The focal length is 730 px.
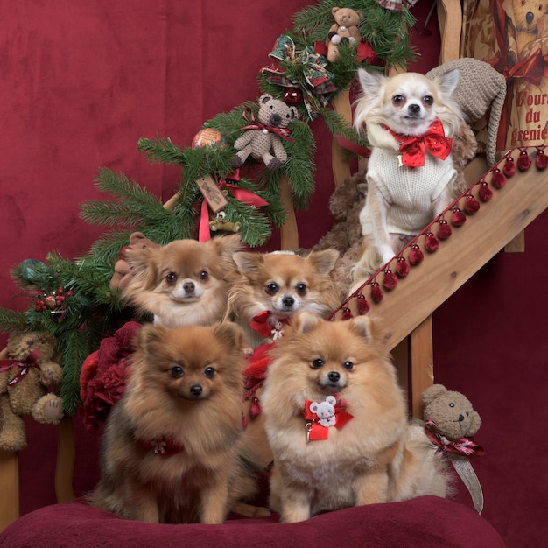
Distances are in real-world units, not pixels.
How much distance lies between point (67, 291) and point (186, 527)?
1.09 m

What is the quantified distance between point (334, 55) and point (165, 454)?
5.36 feet

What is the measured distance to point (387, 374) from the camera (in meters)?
1.76

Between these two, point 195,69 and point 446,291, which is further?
point 195,69

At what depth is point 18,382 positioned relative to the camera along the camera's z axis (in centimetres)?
242

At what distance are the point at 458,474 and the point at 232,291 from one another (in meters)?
0.91

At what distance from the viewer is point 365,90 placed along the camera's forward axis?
2490 millimetres

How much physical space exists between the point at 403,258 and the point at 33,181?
1.67 m

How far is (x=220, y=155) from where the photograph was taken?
8.43 feet

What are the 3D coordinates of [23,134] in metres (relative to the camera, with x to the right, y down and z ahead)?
(-1.06, -0.59, 3.06)

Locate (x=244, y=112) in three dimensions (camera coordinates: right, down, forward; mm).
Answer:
(-108, -597, 2682)

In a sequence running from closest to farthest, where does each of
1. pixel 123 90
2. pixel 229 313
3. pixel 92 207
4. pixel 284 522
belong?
pixel 284 522
pixel 229 313
pixel 92 207
pixel 123 90

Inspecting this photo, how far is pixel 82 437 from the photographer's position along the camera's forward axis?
3.12 metres

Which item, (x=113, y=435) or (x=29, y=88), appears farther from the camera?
(x=29, y=88)

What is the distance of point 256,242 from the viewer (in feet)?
8.11

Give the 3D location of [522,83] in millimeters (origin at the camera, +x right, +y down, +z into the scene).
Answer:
(904, -694, 2645)

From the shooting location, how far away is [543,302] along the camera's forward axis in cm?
318

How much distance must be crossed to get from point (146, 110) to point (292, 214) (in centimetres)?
81

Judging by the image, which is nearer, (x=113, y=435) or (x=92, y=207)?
(x=113, y=435)

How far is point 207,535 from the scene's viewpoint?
1.54m

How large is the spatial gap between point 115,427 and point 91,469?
144cm

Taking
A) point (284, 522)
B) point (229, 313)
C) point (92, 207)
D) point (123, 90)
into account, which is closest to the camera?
point (284, 522)

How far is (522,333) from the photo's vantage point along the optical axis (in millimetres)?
3219
